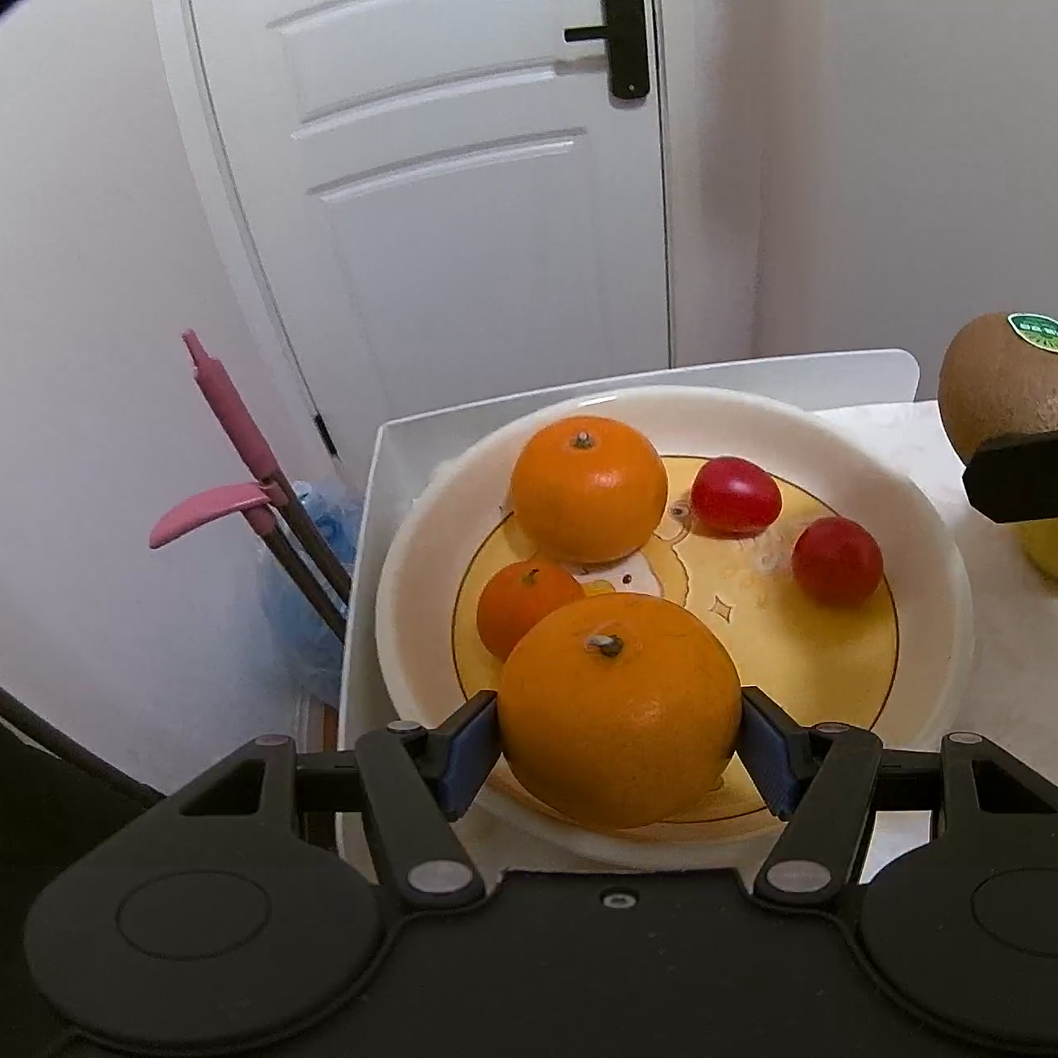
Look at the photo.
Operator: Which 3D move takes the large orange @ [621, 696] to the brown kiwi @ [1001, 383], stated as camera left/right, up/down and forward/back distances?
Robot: right by 87 millimetres; up by 69 millimetres; back by 8 millimetres
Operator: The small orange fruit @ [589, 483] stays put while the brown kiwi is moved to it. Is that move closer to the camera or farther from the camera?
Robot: farther
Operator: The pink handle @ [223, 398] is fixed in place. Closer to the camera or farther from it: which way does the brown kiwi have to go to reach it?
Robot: farther
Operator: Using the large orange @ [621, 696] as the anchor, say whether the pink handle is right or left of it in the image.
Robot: left
